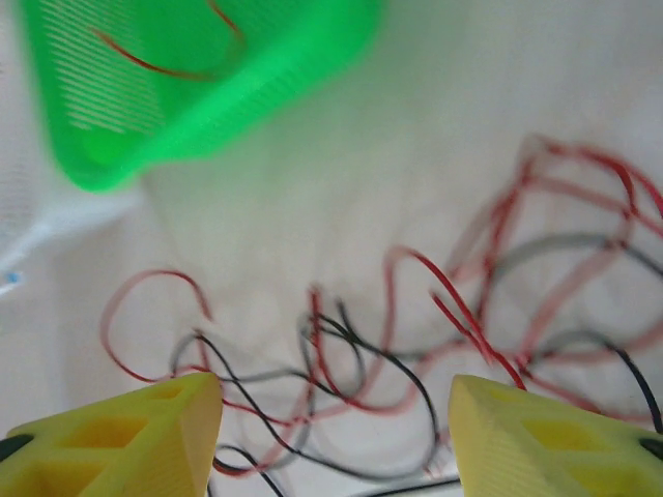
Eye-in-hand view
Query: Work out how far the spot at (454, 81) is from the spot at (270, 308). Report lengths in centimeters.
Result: Roughly 19.9 cm in a straight line.
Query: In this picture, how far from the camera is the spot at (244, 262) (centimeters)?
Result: Approximately 32.3 cm.
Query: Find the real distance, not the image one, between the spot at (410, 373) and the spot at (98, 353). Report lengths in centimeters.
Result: Approximately 35.5 cm.
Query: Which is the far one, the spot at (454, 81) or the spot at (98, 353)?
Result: The spot at (98, 353) is the farther one.
